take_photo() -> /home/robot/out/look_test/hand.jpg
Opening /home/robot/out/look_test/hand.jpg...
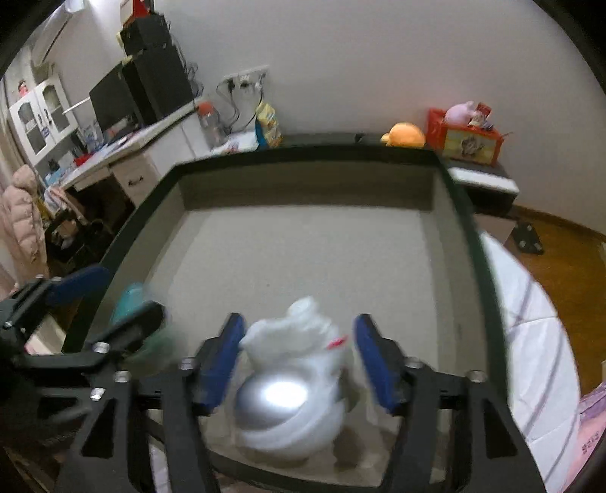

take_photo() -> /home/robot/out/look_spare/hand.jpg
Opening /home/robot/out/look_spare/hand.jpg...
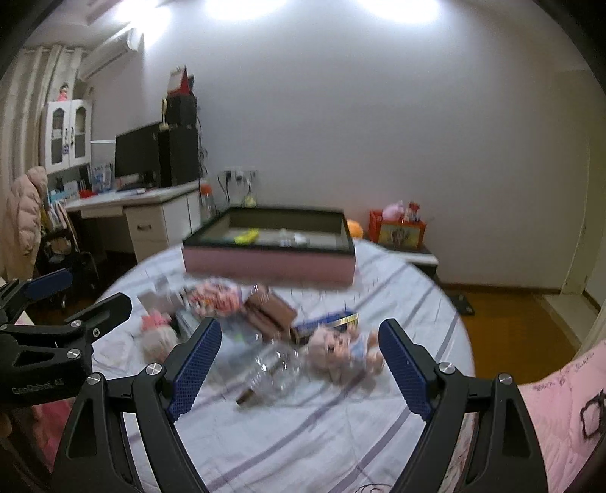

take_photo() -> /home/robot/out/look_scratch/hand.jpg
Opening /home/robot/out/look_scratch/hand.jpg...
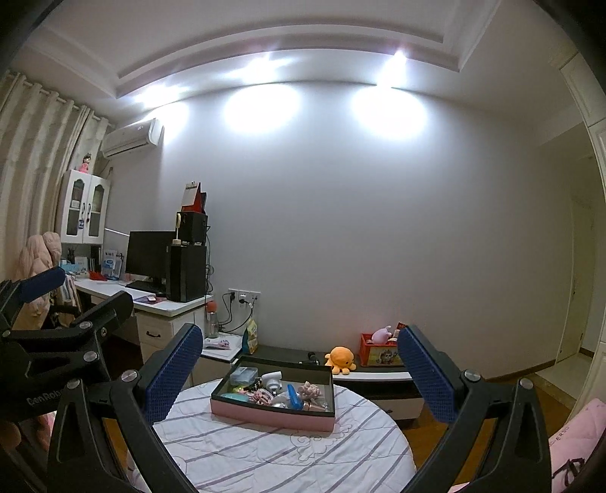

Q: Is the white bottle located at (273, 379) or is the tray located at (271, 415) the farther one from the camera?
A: The white bottle is deeper.
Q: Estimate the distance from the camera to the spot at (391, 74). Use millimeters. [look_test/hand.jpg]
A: Close to 700 millimeters.
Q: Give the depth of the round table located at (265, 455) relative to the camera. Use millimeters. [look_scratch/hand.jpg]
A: Around 319 millimeters.
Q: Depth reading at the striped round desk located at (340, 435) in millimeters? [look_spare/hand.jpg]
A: It's roughly 139 millimeters from the lens.
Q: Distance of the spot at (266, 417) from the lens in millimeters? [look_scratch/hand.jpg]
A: Estimated at 415 millimeters.
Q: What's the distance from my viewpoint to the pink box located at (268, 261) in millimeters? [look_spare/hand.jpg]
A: The camera is 343 millimeters from the pink box located at (268, 261).
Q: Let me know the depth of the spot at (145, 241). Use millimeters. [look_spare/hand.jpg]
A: The camera is 1097 millimeters from the spot at (145, 241).
